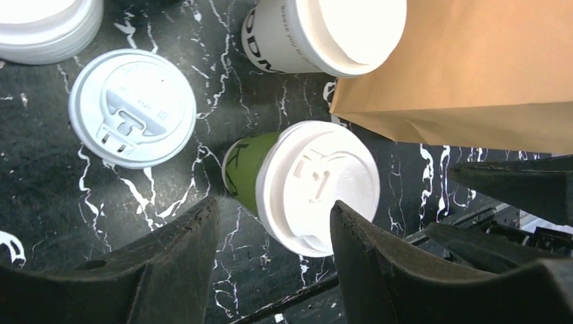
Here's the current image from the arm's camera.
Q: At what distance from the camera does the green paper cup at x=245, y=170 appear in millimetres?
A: 240 mm.
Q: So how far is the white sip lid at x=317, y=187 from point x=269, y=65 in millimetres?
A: 125 mm.
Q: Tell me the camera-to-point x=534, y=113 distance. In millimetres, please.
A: 199 mm.
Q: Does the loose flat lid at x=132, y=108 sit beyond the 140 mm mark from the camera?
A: Yes.
